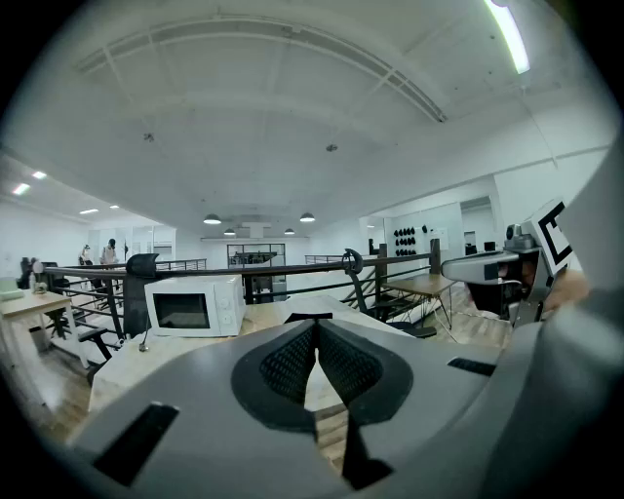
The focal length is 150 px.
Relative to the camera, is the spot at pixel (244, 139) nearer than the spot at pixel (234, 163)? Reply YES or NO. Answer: YES.
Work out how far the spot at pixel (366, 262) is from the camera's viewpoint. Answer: 1.53 m.
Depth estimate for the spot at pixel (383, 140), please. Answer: 2.74 m.
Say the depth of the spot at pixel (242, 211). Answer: 5.72 m.
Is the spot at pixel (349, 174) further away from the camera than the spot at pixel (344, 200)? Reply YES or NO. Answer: NO.
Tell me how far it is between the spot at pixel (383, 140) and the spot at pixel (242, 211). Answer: 5.55 m.
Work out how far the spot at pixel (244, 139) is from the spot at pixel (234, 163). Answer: 0.80 m.
